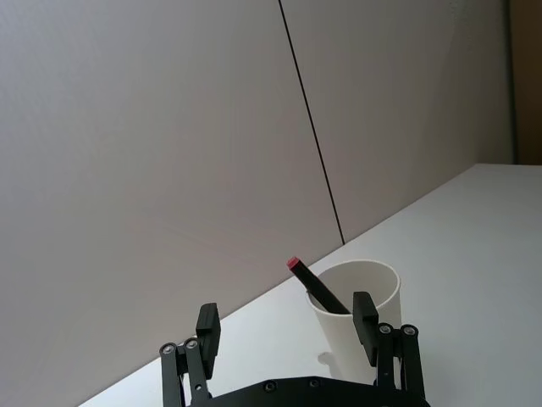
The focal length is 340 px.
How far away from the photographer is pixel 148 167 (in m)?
0.44

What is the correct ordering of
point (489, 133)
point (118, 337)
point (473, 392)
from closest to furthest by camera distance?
point (473, 392) → point (118, 337) → point (489, 133)

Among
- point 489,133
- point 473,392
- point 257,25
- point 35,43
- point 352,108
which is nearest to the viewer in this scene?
point 473,392

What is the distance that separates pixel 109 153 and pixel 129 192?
0.180 feet

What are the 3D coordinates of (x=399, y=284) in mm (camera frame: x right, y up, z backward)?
(112, -76, -293)

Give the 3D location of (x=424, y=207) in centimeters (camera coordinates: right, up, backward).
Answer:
(30.6, -1.8, -66.9)

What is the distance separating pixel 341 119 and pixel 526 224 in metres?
0.34

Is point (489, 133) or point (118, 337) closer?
point (118, 337)

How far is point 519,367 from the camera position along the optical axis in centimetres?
31.0

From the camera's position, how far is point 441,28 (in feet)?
2.17

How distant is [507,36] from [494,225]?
0.49 metres

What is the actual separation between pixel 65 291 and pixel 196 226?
7.00 inches

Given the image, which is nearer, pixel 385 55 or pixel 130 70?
pixel 130 70

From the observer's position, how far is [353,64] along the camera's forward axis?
1.908 feet

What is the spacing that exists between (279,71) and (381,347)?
1.485ft

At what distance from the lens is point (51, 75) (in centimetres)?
37.4

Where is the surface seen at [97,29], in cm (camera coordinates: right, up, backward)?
(-20.7, 20.0, -39.1)

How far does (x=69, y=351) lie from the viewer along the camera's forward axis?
1.358ft

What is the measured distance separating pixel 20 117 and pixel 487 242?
642 millimetres

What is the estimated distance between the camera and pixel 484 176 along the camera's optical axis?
0.72m

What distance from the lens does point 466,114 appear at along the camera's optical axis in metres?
0.74

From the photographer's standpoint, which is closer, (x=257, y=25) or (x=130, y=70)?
(x=130, y=70)

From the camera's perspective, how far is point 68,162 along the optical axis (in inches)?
15.42
